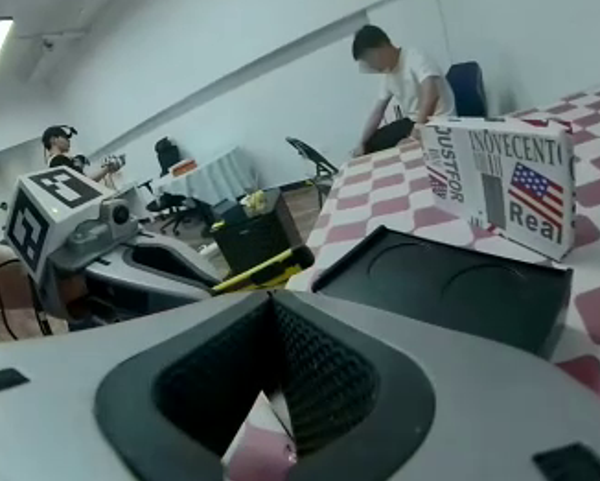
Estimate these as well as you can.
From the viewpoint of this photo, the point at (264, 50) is 2.19 m away.
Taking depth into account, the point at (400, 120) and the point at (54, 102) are 5.33 m apart.
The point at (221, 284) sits 0.20 m from the camera.
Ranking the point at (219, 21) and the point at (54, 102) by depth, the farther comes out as the point at (54, 102).
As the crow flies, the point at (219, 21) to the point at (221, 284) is 2.94 m.
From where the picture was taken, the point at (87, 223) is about 0.20 m away.
